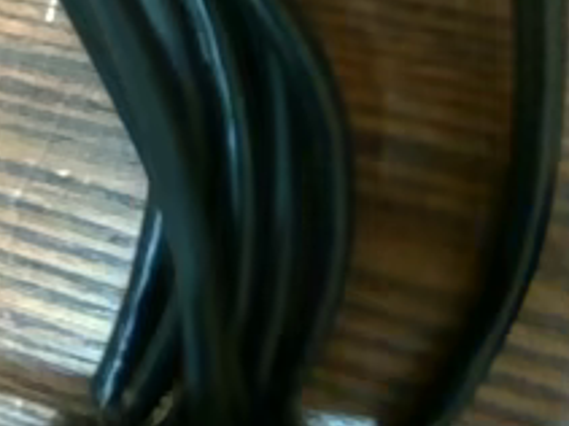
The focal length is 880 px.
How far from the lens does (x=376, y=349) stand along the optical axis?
0.345 ft

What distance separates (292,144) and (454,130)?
0.018m

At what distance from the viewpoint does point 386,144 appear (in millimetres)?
97

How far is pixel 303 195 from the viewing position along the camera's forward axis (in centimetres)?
9.4

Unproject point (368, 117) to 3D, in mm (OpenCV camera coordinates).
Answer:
(9, -11, 96)

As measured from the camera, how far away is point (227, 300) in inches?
3.74

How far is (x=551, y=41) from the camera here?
0.086 m

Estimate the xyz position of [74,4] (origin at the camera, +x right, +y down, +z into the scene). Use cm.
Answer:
(-2.3, -2.3, 9.3)

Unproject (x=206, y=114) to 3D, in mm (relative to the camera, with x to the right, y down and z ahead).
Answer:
(-8, -10, 91)

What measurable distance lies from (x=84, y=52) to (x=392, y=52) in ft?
0.116

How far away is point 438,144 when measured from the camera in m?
0.096

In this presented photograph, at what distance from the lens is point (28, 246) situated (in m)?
0.110

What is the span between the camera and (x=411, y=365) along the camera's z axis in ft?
0.344

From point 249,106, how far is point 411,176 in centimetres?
2.0

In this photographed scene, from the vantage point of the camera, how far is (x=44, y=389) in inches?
4.59

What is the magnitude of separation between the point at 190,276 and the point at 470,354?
0.032 metres

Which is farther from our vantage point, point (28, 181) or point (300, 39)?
point (28, 181)
